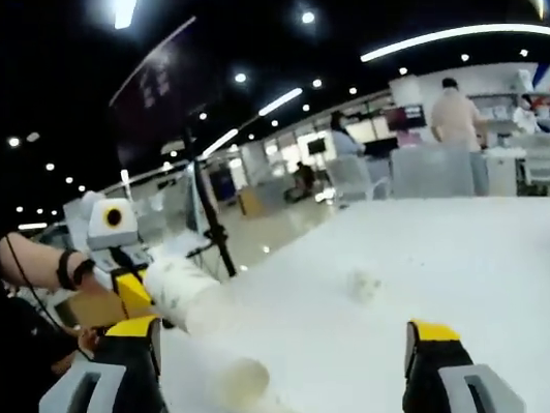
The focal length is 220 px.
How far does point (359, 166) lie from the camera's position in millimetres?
1956

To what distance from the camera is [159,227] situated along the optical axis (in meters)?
5.20

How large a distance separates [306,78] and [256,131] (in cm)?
214.6

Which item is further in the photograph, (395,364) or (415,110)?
(415,110)

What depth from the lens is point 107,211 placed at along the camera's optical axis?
22.2 cm

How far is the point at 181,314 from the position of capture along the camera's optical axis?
0.14 metres

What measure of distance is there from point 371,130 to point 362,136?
300mm

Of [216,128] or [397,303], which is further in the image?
[216,128]

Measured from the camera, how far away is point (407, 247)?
1.744 ft

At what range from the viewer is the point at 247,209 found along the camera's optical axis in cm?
543.1

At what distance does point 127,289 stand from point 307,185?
5463 mm

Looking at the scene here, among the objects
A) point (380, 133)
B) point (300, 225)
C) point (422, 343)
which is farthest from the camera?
point (380, 133)

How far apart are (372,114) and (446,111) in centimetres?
366.1

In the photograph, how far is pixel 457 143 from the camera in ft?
2.42

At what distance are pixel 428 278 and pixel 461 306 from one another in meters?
0.12

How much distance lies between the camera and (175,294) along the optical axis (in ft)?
0.50

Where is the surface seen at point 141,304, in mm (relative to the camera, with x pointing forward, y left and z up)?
(165, 129, -90)

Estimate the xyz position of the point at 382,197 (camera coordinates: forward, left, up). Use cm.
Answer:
(203.9, -107.7, 11.1)

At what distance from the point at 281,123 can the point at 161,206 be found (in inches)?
152.49

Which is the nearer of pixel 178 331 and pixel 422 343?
pixel 422 343

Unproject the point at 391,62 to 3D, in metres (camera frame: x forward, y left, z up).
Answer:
(3.445, -2.398, 3.129)

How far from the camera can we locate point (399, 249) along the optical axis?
53.4 centimetres

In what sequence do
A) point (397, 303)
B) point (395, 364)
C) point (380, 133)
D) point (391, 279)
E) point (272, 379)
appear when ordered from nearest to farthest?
point (395, 364)
point (272, 379)
point (397, 303)
point (391, 279)
point (380, 133)
